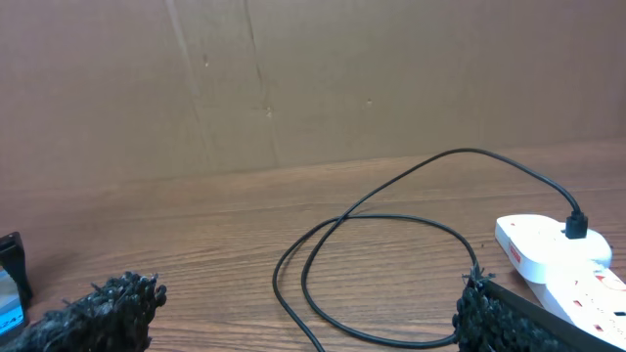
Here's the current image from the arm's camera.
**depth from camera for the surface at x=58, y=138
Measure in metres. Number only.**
0.706

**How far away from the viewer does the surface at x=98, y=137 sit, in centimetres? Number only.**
69.3

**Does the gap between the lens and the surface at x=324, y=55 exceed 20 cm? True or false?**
true

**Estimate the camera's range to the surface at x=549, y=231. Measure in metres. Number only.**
0.285

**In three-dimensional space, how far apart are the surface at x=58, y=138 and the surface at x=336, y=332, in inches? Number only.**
29.8

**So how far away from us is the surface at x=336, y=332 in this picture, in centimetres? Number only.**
29.2

